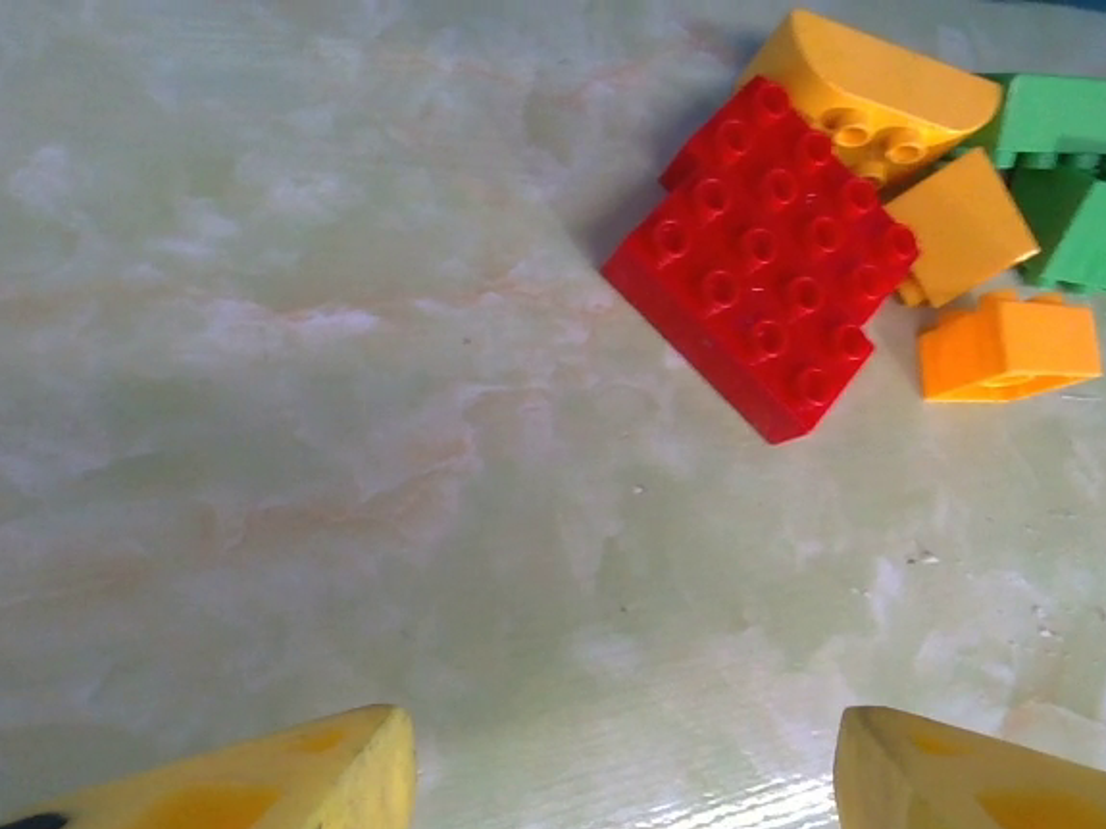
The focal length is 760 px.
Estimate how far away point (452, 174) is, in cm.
18.2
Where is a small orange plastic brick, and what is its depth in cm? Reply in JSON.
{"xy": [1003, 351], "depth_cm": 18.9}
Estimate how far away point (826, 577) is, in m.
0.198
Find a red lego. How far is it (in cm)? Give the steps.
Pixel: (772, 251)
Edge pixels: (674, 164), (866, 356)
Apparent size = sqrt((866 - 674)**2 + (356 - 164)**2) = 272 px
Real size ~ 6.8 cm
Distance from the camera = focal length * real size / apparent size = 760 * 6.8 / 272 = 19.0 cm
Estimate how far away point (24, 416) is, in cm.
14.8
